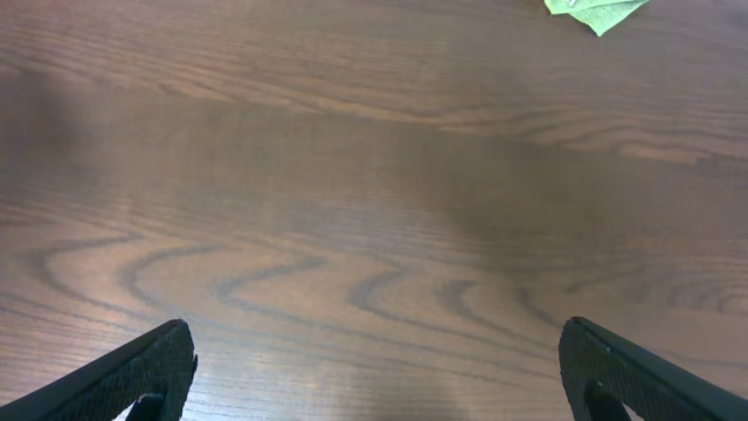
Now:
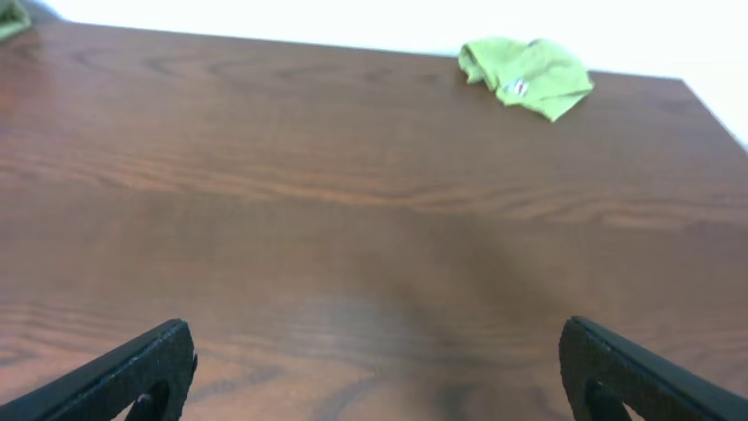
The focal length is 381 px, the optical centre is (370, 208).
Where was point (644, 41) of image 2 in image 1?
out of view
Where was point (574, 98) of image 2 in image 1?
[627, 9]
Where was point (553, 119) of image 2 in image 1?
[600, 33]
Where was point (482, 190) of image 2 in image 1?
[510, 112]
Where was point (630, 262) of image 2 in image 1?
[635, 191]
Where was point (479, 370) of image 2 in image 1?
[481, 272]
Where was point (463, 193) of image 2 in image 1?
[491, 114]
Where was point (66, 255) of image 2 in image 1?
[147, 158]
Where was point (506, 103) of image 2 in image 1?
[553, 12]
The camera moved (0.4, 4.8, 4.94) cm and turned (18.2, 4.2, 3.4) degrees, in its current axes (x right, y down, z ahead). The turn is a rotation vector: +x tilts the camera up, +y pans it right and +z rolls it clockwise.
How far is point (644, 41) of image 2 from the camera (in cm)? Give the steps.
Match in image 1: out of view, so can't triangulate
Estimated depth ≈ 61.8 cm
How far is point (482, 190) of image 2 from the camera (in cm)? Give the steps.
Match in image 1: (510, 112)
Lens distortion: small
Corrected for the turn = (510, 112) rotated by (-18.2, -4.2, -3.4) degrees = (473, 229)
Parallax in y = 229 − 190 = 39 px
Pixels from centre = 229 − 208 = 21 px
Depth = (focal length × move down − pixels from centre × move ahead) / parallax = (381 × 4.8 − 21 × 4.94) / 39 = (1828.8 − 103.74) / 39 = 1725.06 / 39 = 44.2 cm
